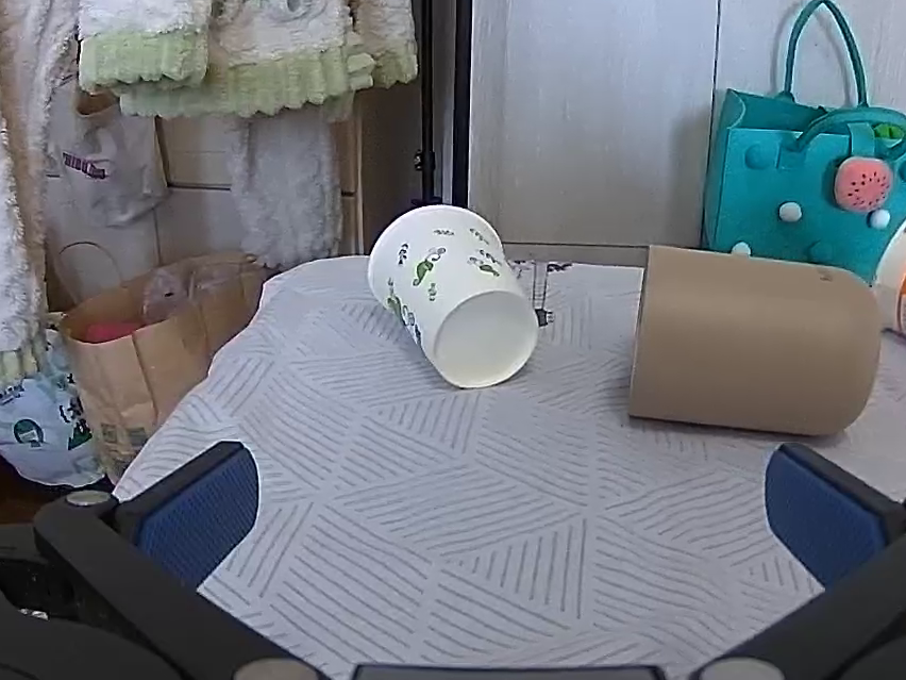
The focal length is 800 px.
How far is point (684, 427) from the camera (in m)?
0.34
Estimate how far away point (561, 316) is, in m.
0.44
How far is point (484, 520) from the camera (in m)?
0.27
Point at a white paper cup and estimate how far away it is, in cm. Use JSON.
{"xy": [442, 272], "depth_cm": 36.2}
